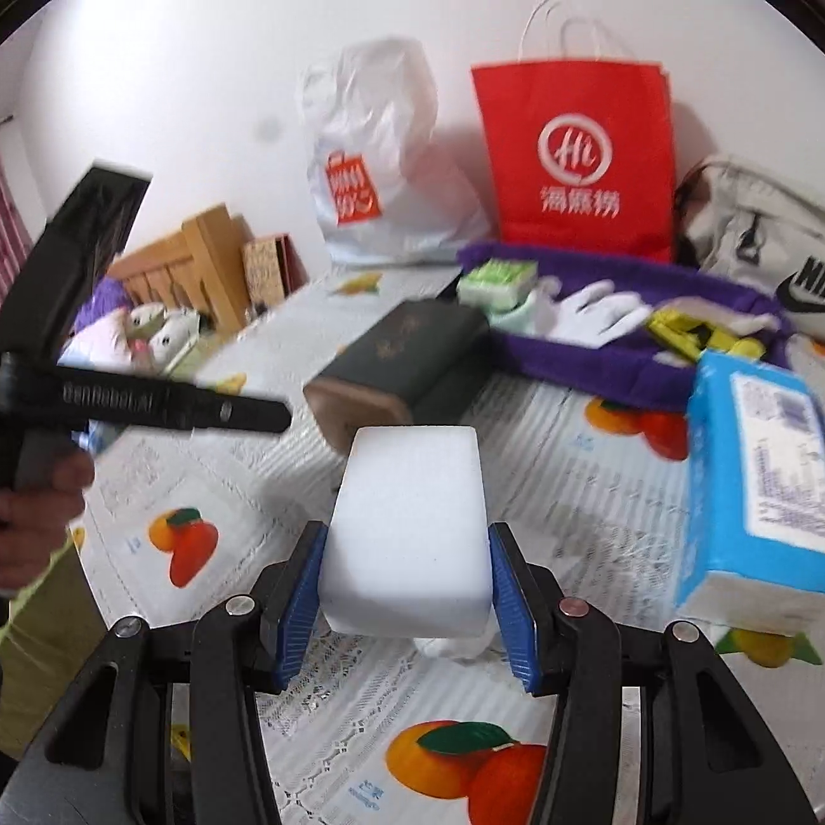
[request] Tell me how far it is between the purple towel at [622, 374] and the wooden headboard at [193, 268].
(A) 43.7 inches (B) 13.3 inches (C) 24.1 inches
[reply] (A)
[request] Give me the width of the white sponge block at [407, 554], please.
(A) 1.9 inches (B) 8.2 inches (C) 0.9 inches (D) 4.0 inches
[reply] (A)
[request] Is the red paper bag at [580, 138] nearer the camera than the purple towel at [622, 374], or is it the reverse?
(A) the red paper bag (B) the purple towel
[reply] (B)
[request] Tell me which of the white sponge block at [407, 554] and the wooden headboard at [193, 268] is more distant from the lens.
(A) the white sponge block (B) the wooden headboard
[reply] (B)
